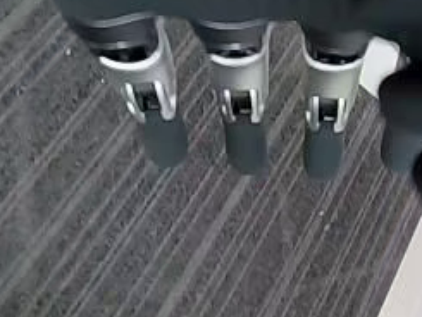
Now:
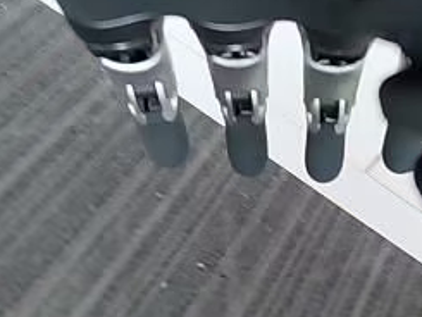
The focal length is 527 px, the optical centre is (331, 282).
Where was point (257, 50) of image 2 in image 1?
on the gripper
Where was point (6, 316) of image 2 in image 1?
out of view
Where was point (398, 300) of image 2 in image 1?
hidden
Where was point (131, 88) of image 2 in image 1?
on the gripper
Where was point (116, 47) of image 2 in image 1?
on the gripper
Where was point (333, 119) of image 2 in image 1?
on the gripper
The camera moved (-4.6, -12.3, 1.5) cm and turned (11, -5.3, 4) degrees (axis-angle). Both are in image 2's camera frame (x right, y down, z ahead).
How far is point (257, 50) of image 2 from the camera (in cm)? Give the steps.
Same point in image 1: it moves with the camera, so can't triangulate
Estimated depth ~ 13.7 cm
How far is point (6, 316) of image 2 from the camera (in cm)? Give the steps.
Same point in image 1: out of view, so can't triangulate
Estimated depth ~ 58.2 cm
